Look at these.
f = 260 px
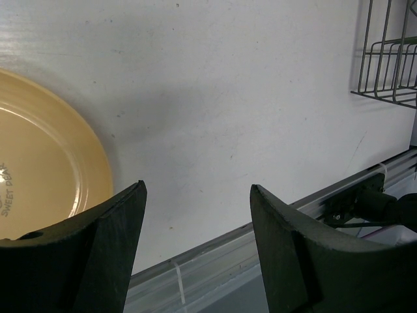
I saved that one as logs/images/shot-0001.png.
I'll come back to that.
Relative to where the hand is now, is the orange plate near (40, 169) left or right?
Left.
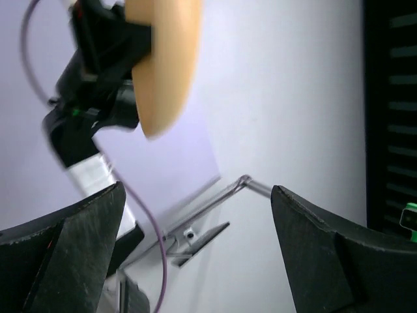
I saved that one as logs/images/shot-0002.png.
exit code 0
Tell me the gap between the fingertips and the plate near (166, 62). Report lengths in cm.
13.6cm.
